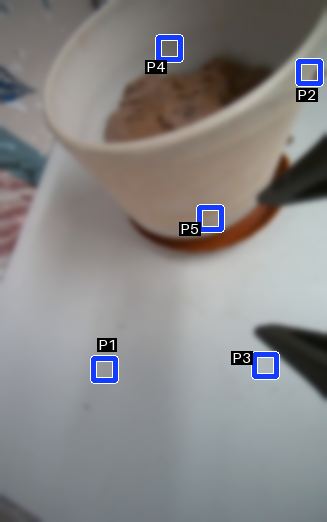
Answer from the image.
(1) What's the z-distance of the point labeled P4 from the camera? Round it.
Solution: Around 20 centimeters.
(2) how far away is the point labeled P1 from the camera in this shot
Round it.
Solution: Around 25 centimeters.
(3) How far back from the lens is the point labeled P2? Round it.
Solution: Around 10 centimeters.
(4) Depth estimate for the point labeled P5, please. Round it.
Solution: Around 19 centimeters.
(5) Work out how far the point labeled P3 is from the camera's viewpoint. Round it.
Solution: Around 21 centimeters.
